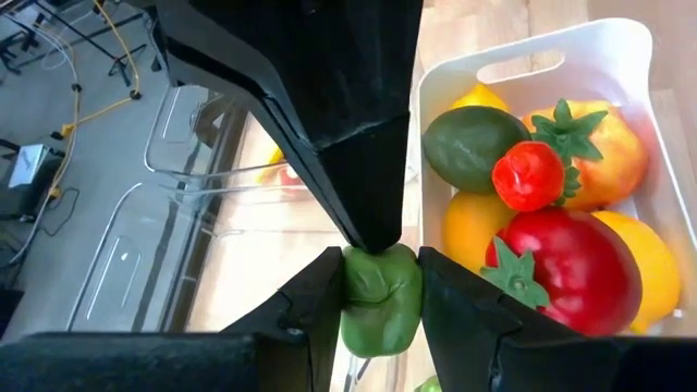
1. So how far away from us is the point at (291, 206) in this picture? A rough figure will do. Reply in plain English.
Relative to the camera, the point at (291, 206) sits at a depth of 0.37 m.
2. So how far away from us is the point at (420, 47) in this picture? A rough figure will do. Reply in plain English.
Relative to the camera, the point at (420, 47) sits at a depth of 0.38 m.
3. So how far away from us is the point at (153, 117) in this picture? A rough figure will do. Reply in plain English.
Relative to the camera, the point at (153, 117) sits at a depth of 2.30 m.
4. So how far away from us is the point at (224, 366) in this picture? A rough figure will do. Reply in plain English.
Relative to the camera, the point at (224, 366) sits at a depth of 0.04 m.
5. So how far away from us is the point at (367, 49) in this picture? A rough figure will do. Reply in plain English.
Relative to the camera, the point at (367, 49) sits at a depth of 0.08 m.
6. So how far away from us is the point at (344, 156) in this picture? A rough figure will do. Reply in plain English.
Relative to the camera, the point at (344, 156) sits at a depth of 0.08 m.
